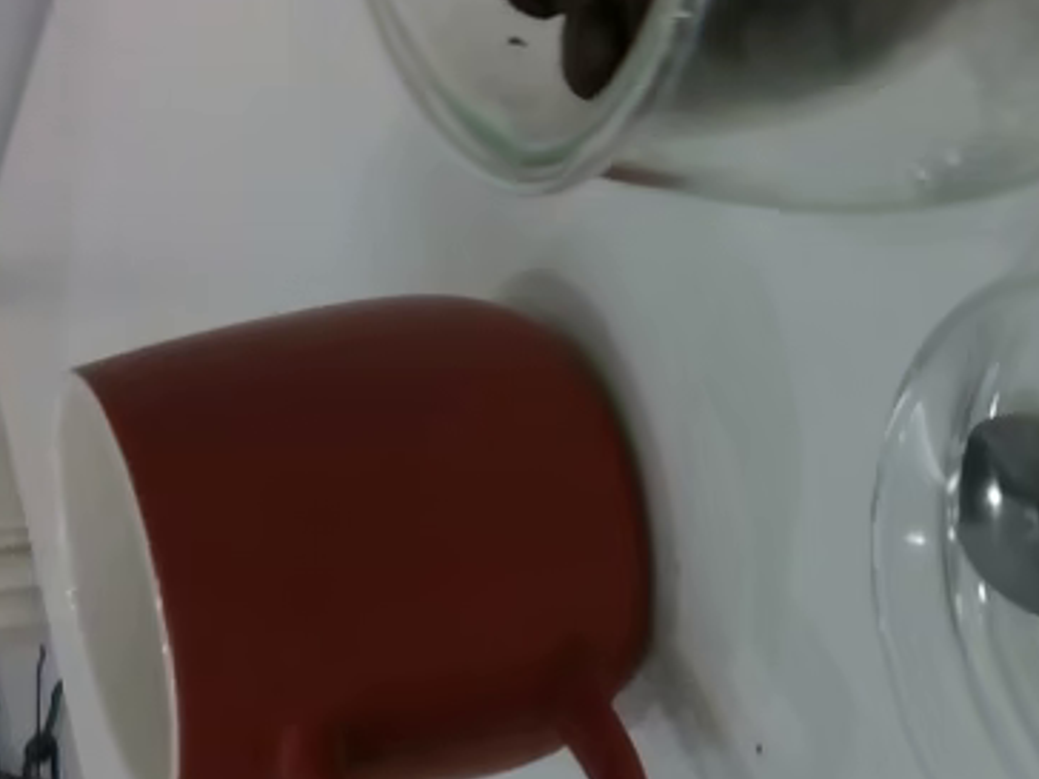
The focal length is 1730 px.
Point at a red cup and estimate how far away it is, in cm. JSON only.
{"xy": [358, 540], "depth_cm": 29.0}
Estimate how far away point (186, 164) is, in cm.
53.6
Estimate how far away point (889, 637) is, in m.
0.267
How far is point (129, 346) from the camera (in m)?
0.641
